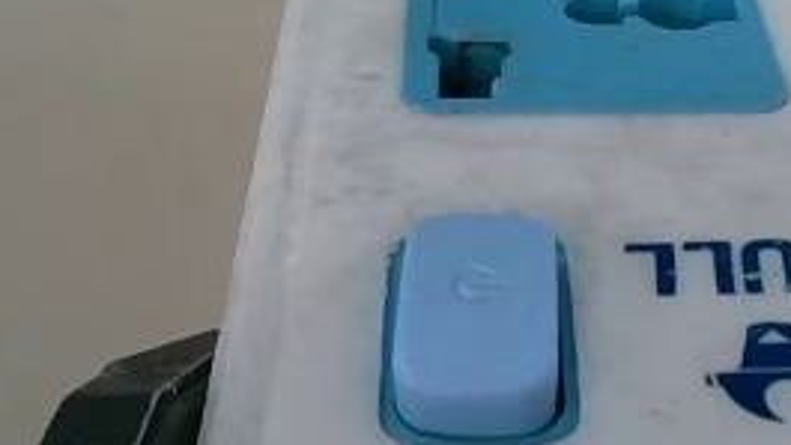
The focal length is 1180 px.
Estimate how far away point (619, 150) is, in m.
0.092
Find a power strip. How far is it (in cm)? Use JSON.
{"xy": [628, 443], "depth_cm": 7.1}
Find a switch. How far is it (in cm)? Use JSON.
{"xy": [476, 303], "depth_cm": 7.4}
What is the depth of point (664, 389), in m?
0.074
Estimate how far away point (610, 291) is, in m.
0.080
